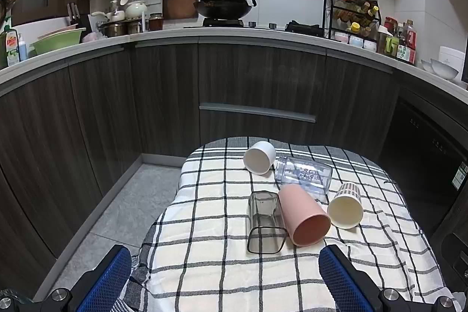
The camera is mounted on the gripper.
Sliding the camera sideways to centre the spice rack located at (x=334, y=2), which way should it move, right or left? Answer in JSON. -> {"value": "right"}
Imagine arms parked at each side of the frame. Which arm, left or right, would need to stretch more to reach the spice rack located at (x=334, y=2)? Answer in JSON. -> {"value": "left"}
